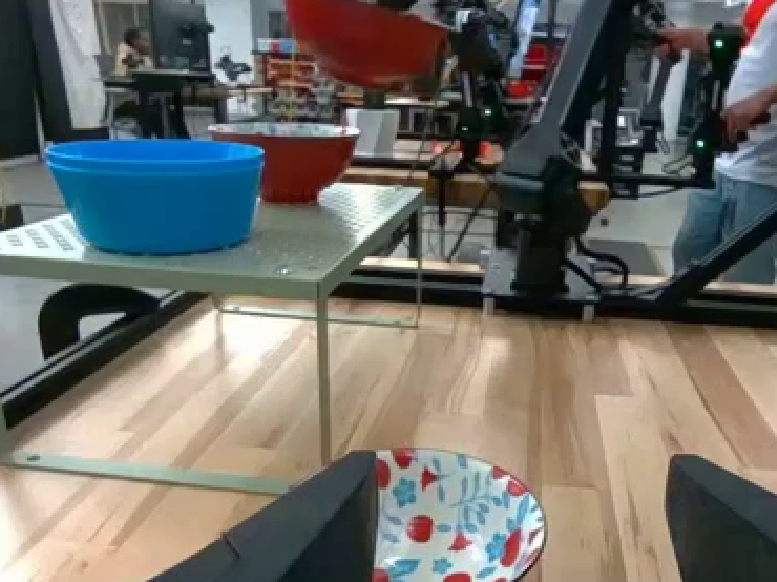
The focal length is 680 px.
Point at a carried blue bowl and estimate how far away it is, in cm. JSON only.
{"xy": [148, 209], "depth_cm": 35.7}
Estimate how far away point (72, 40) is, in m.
3.47
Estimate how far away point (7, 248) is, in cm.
37.3
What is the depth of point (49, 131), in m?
3.62
